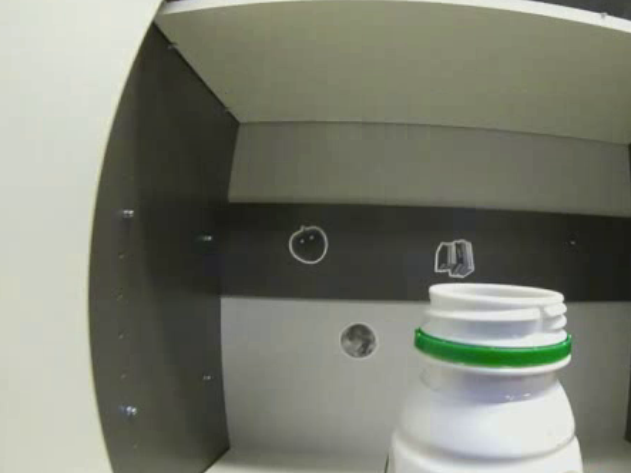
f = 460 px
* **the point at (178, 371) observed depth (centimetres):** 40.8
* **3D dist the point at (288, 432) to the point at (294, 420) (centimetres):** 1.9
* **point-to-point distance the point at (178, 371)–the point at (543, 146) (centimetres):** 50.5
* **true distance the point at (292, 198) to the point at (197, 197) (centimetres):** 12.4
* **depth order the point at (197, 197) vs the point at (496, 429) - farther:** point at (197, 197)
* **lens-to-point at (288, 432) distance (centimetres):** 50.2
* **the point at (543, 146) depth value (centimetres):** 50.6
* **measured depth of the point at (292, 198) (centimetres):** 54.1
